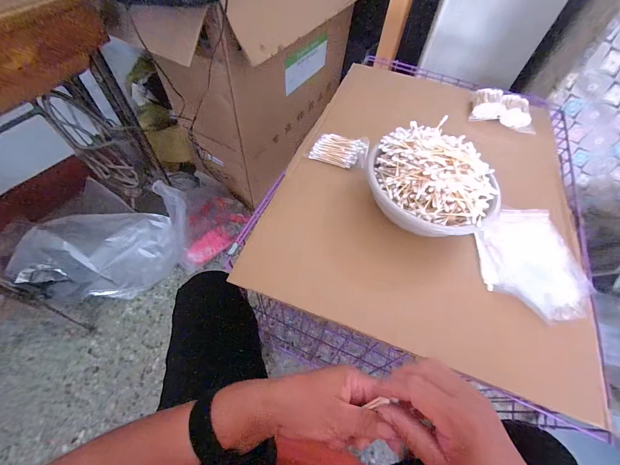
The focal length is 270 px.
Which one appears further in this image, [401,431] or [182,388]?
[182,388]

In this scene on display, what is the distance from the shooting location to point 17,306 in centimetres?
79.0

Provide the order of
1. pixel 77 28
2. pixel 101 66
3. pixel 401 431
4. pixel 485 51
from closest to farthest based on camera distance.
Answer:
pixel 401 431
pixel 77 28
pixel 101 66
pixel 485 51

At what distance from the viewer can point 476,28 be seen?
87.7cm

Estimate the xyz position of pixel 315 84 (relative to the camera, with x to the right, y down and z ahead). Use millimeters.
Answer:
(23, -605, 1114)

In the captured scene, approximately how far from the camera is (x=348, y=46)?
3.837ft

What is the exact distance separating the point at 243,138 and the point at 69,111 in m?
0.481

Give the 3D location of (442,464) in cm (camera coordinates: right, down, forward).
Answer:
(10.0, 17.6, 20.6)

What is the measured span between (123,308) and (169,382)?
1.940ft

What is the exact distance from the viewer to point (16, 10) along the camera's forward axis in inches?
16.47

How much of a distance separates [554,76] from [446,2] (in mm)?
427

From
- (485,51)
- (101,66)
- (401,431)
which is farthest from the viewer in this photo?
(485,51)

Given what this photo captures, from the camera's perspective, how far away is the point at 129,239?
93.4cm

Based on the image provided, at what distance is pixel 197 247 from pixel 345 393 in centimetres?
77.6

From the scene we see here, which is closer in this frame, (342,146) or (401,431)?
(401,431)

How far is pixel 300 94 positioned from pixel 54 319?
3.609 ft

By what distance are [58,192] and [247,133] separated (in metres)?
0.749

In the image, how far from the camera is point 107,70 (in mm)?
667

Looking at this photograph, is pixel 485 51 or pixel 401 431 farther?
pixel 485 51

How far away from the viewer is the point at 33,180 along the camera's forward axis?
91.4 centimetres

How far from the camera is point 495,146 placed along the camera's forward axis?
61.9 centimetres

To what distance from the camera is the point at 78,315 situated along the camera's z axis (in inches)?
32.81

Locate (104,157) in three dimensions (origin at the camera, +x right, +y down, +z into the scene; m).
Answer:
(-0.641, -0.233, 0.847)
